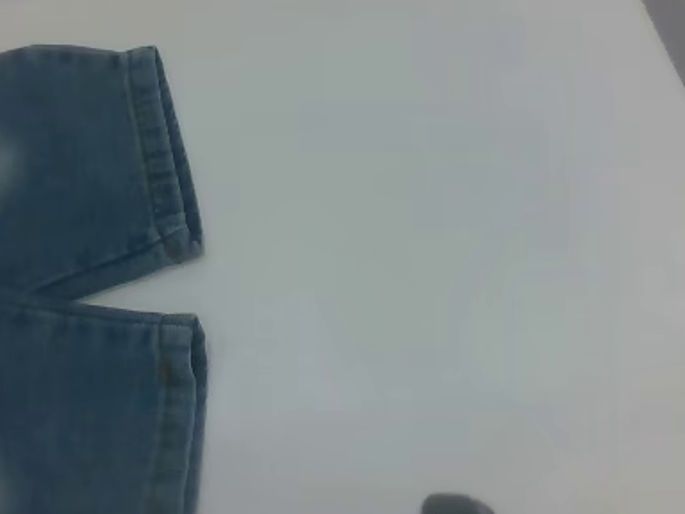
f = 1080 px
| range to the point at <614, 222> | 0.569 meters |
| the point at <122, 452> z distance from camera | 0.484 meters |
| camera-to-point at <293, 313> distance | 0.535 meters |
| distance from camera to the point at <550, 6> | 0.689 meters |
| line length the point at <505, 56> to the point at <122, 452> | 0.335 meters |
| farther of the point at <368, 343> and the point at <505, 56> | the point at <505, 56> |
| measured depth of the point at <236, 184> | 0.594 meters |
